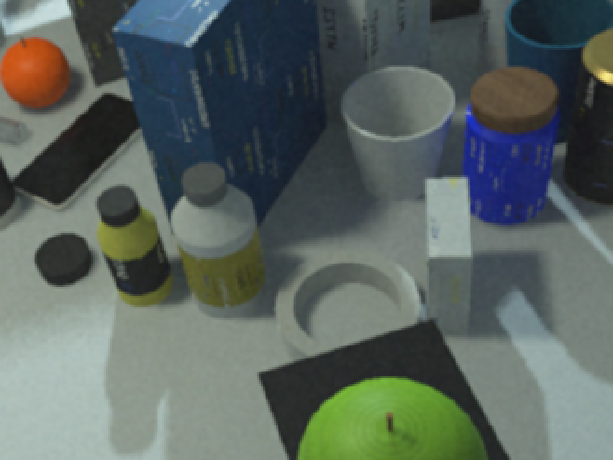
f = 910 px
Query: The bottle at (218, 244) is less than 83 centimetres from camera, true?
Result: Yes.
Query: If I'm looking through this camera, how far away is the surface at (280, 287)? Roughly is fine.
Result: Around 67 centimetres.
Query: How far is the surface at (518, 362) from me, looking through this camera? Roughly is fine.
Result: Roughly 65 centimetres.
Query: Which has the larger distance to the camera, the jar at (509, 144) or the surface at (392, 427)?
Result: The jar at (509, 144), it's more distant.
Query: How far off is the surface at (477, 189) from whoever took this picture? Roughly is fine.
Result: Maybe 70 centimetres.
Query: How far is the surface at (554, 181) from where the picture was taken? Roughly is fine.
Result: 75 centimetres.
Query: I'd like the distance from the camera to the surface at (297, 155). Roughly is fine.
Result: I'd estimate 78 centimetres.
